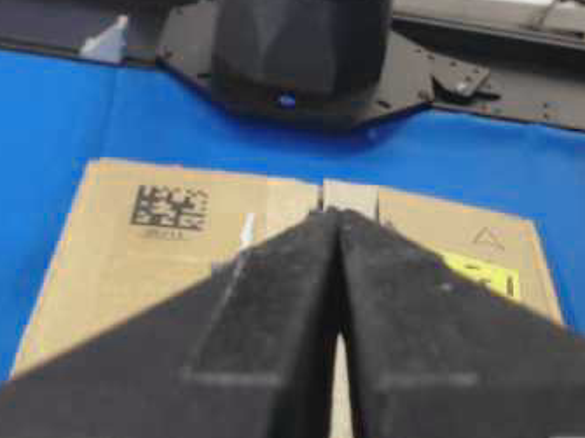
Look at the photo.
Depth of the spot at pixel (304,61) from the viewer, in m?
Maybe 0.774 metres.

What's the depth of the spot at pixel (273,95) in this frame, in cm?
Approximately 77.6 centimetres.

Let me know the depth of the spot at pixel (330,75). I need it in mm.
Roughly 784 millimetres from the viewpoint.

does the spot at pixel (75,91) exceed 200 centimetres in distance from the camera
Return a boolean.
false

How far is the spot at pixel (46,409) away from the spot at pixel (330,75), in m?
Roughly 0.720 metres.

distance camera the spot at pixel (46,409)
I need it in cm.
7.4 centimetres or so.

